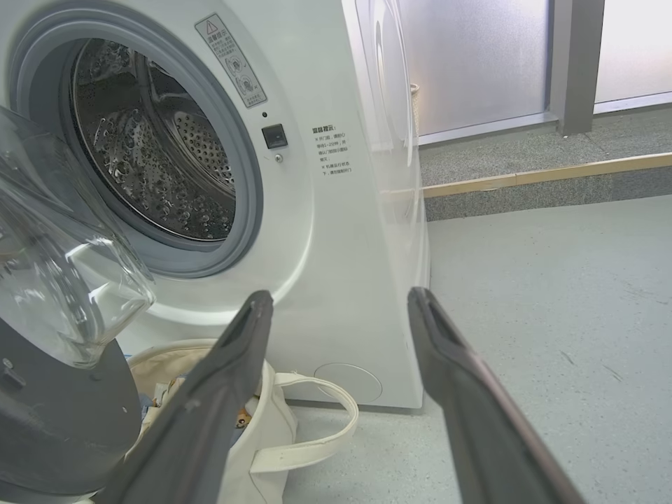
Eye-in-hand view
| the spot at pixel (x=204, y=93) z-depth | 0.341 metres |
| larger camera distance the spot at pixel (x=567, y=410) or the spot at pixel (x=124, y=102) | The spot at pixel (x=124, y=102) |
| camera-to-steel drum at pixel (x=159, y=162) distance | 0.730 metres |
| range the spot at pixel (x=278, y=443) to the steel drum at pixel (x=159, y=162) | 0.600 metres |
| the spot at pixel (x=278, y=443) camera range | 0.464 metres |
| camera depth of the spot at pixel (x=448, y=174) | 1.052 metres |
